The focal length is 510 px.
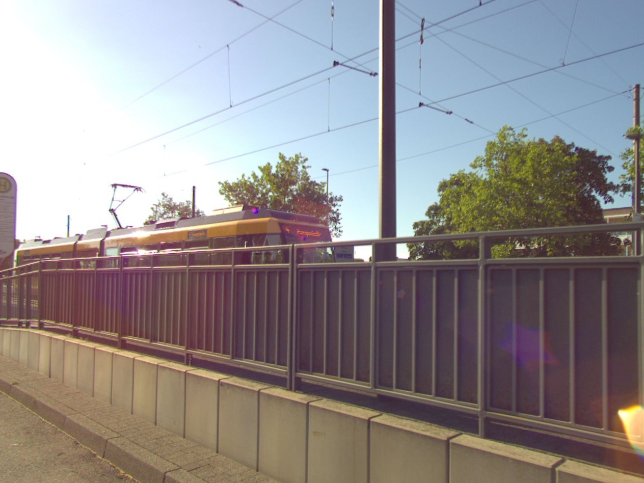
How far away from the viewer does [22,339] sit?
7.54 m

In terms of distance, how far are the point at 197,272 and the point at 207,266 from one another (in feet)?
0.51

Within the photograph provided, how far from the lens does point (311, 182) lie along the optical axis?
4631 cm

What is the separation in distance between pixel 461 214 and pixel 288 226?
916 inches

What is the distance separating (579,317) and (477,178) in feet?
99.6

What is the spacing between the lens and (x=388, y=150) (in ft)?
10.2

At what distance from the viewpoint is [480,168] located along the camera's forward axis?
3098 cm

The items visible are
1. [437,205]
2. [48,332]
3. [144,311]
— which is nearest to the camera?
[144,311]

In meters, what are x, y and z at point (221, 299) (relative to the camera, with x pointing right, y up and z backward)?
(-0.79, -0.45, -4.06)

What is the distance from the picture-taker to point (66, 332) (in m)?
7.00

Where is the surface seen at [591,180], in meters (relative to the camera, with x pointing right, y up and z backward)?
(18.65, 4.15, -34.27)

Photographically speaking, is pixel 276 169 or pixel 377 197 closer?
pixel 377 197

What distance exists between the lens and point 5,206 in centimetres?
1124

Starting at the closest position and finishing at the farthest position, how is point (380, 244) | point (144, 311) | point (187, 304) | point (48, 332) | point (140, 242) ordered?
point (380, 244) < point (187, 304) < point (144, 311) < point (48, 332) < point (140, 242)

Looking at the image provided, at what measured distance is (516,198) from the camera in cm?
3217

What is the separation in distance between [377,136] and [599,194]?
36812 millimetres

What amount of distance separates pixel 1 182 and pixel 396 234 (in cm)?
1107

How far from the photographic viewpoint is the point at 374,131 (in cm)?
311

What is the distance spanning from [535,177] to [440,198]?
290 inches

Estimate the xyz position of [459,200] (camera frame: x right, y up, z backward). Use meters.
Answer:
(9.09, 2.57, -33.04)

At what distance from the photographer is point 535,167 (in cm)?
2781

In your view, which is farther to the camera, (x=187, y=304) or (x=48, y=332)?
(x=48, y=332)

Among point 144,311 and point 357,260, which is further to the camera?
point 144,311
